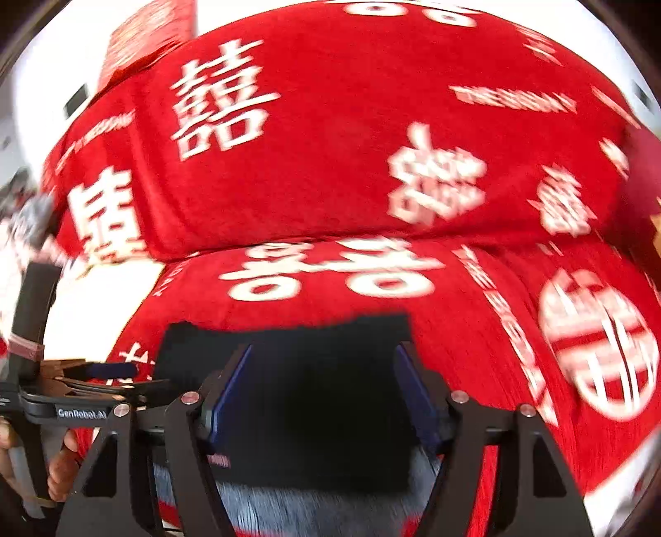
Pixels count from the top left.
Question: From this vantage point, how far off is the spot at (146, 312)? A rough figure will do. Don't use digits.
Answer: three hundred ninety-five millimetres

Question: More than 700 millimetres between the camera and the spot at (393, 145)? Yes or no?
Answer: no

Question: How far is the spot at (160, 231) located from the spot at (146, 312)? A rough figure will do. Don't use digits.
Answer: two hundred twenty-three millimetres

Question: distance camera the spot at (400, 192)
A rough figure will do. Don't use digits.
Answer: four hundred ten millimetres

Question: Which sits further from the lens, the spot at (160, 231) or the spot at (420, 245)?
Answer: the spot at (160, 231)

Question: From where this photo was taken, how far away is the spot at (441, 229)? A rough figure will do. Don't use digits.
Answer: four hundred thirty-four millimetres

Question: What's the distance to the spot at (186, 133) from the camera position? A rough figure will do. Don't use digits.
Answer: four hundred four millimetres

